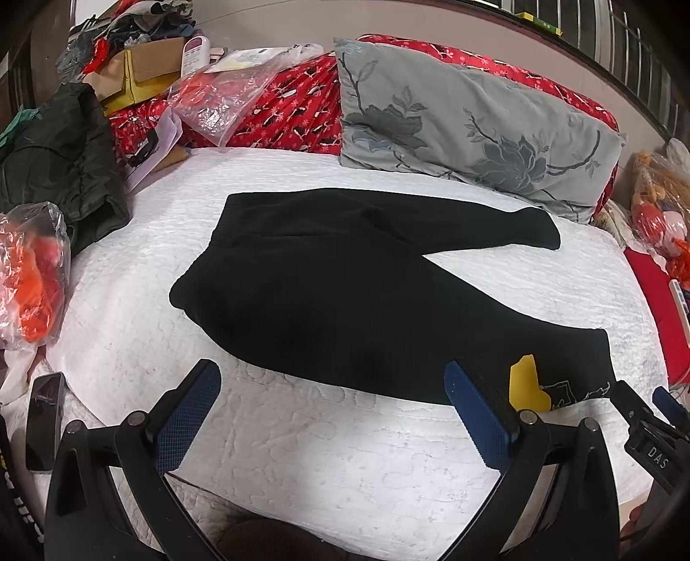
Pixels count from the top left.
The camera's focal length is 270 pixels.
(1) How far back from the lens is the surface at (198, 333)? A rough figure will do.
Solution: About 23 cm
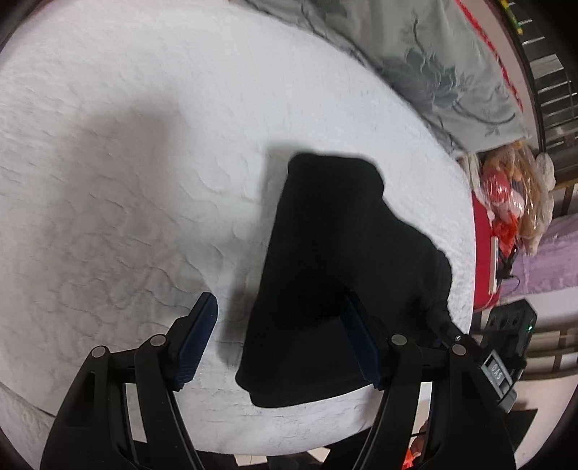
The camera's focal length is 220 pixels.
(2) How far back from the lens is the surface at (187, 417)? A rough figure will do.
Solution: About 11 cm
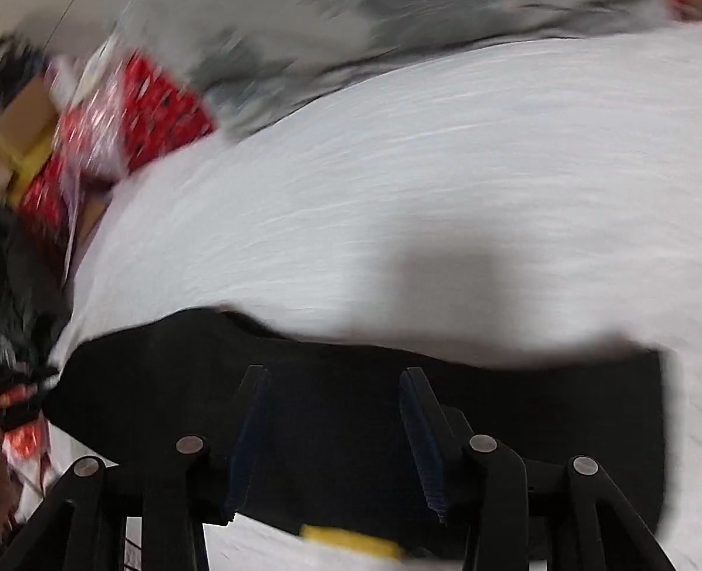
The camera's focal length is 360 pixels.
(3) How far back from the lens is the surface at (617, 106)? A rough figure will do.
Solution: About 20 cm
